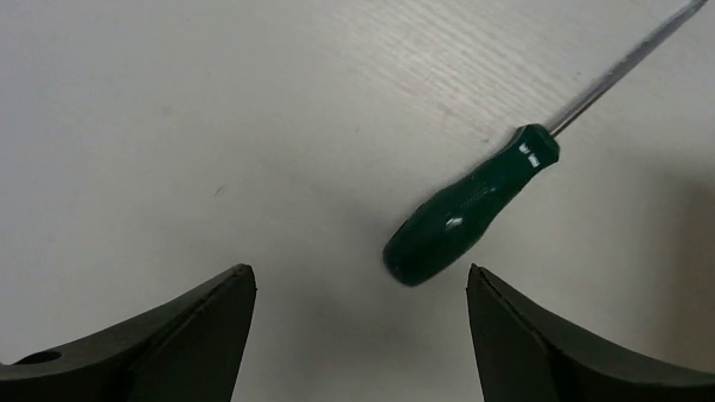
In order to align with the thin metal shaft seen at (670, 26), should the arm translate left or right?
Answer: right
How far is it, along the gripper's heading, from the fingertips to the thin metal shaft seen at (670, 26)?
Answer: about 13.0 cm
